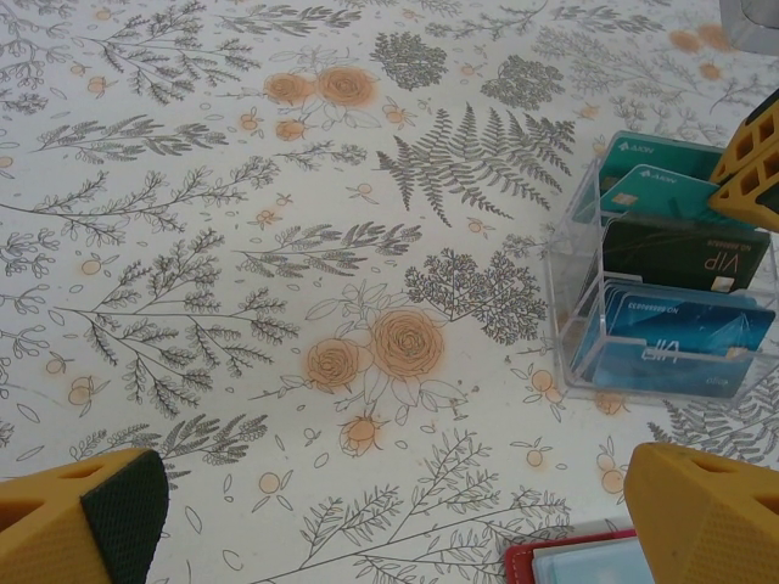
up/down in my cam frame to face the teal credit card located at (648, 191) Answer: up
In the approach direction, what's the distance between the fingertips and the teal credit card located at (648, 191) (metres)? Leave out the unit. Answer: 0.18
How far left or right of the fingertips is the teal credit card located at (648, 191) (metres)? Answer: right: 0.13
